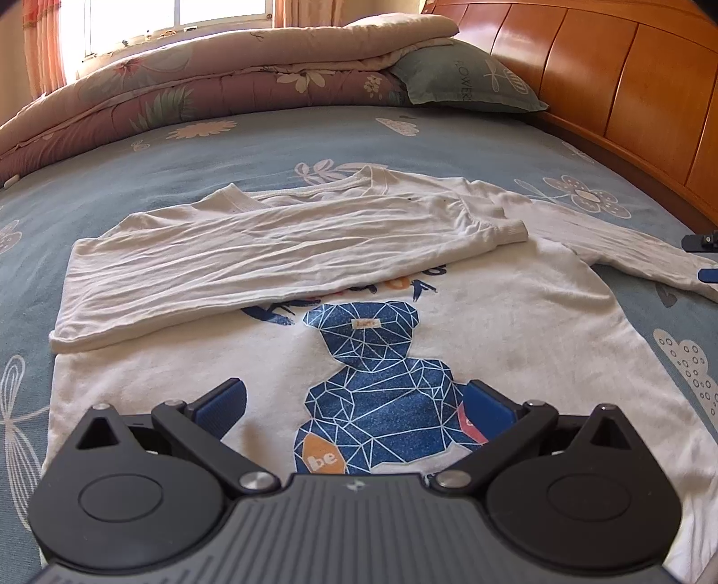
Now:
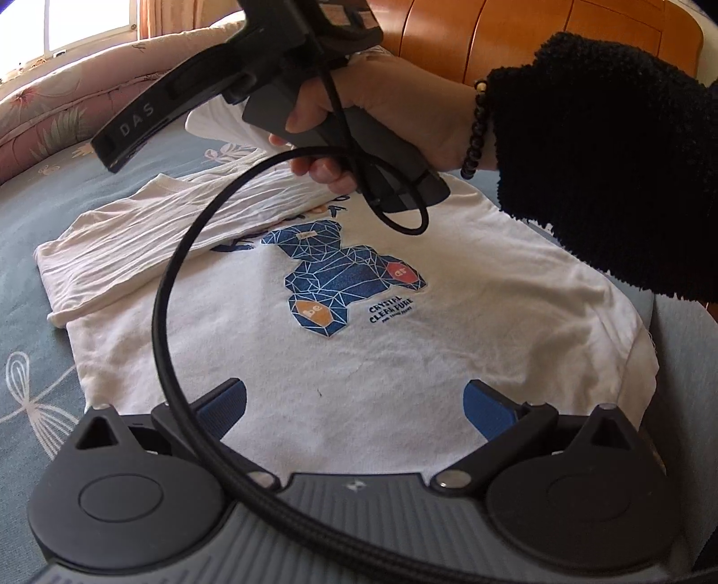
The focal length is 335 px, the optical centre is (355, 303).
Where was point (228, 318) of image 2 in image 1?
hidden
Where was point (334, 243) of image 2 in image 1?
[400, 346]
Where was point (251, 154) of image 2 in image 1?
[346, 180]
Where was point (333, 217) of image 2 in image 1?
[414, 299]
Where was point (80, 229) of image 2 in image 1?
[125, 232]
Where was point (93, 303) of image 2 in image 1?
[89, 340]
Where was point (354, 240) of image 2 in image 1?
[429, 347]
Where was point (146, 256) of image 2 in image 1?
[168, 294]
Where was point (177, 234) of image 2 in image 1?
[214, 273]
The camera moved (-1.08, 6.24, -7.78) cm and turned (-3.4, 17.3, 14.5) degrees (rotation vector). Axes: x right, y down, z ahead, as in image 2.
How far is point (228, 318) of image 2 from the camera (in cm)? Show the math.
Same point in image 1: hidden, so can't triangulate
Estimated depth: about 20.3 cm
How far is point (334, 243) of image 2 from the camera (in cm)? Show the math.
Same point in image 1: (400, 346)
Lens distortion: small
Without the rotation = (400, 346) rotated by (3.4, -17.3, -14.5) degrees = (306, 326)
Shift in y = 326 - 243 = 83 px
Pixels from centre = 326 - 303 = 23 px
Depth = (focal length * move down - pixels from centre * move ahead) / shift = (335 * 6.24 - 23 * (-7.78)) / 83 = (2090.4 - (-178.94)) / 83 = 2269.34 / 83 = 27.3 cm
